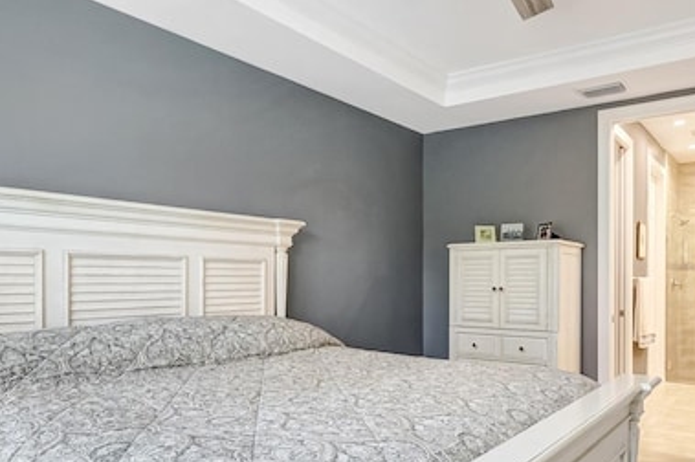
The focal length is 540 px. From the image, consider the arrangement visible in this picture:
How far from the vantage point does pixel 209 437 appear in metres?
1.14

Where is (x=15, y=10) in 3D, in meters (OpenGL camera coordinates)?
(-1.31, 0.88, -2.57)

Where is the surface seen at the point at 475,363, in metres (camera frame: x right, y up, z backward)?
(0.51, -0.53, -2.03)

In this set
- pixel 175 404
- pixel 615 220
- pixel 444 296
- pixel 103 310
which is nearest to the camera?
pixel 175 404

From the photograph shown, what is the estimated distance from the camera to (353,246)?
3907 millimetres

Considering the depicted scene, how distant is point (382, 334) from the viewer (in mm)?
4053

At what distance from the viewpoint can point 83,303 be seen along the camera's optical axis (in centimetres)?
249

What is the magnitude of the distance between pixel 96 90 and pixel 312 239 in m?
1.43

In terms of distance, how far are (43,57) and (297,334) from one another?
1597 mm

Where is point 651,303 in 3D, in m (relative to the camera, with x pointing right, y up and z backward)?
(3.05, -0.71, -4.89)

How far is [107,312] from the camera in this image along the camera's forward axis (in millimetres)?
2565

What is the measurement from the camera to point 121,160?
2.80 meters

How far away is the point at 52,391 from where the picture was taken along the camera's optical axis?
67.4 inches

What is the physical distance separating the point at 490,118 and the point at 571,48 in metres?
0.97

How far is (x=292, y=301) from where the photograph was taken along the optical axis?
3.47 metres

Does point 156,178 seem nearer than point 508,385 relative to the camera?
No

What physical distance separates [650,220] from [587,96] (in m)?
2.08

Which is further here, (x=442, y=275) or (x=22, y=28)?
(x=442, y=275)

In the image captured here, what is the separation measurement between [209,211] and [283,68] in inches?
38.7

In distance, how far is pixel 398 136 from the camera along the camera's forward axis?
438 cm

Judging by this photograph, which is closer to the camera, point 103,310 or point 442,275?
point 103,310

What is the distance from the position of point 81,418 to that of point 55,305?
48.0 inches

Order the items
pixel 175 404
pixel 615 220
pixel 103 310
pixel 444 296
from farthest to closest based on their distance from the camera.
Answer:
pixel 444 296, pixel 615 220, pixel 103 310, pixel 175 404
